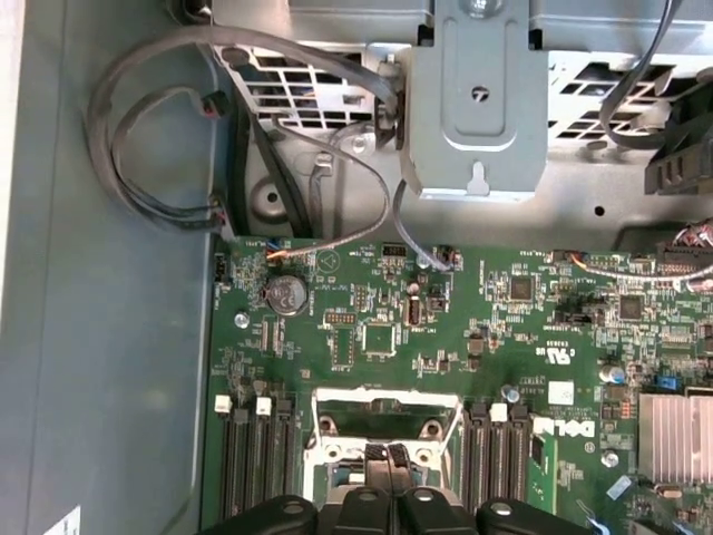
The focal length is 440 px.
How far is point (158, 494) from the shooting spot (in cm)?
18.4

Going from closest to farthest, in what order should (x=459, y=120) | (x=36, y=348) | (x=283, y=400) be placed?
(x=36, y=348) → (x=459, y=120) → (x=283, y=400)

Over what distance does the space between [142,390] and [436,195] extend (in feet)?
0.435

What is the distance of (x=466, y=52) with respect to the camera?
0.155 metres

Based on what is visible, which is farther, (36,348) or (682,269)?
(682,269)

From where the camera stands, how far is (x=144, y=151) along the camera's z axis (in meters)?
0.158

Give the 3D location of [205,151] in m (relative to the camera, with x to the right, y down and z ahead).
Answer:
(-0.076, -0.061, 0.220)

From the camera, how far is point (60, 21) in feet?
0.380

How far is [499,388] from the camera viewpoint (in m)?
0.229

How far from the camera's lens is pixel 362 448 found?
0.219 metres

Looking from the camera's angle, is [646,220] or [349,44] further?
[646,220]

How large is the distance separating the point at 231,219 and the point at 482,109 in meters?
0.135

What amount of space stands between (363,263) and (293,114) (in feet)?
0.278

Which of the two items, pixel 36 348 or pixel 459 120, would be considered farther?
pixel 459 120

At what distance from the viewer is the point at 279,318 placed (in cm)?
23.3

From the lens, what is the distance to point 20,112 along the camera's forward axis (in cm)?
10.3

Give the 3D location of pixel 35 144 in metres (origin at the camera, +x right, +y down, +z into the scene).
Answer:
(-0.080, -0.032, 0.108)

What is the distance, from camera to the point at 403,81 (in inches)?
6.75

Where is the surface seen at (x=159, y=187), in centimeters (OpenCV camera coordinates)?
(-7.7, -3.3, 17.2)

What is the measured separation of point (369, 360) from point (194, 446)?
0.099 metres

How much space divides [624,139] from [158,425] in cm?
24.1

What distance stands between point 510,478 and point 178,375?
0.563ft

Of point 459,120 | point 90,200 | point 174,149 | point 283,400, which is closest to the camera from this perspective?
point 90,200
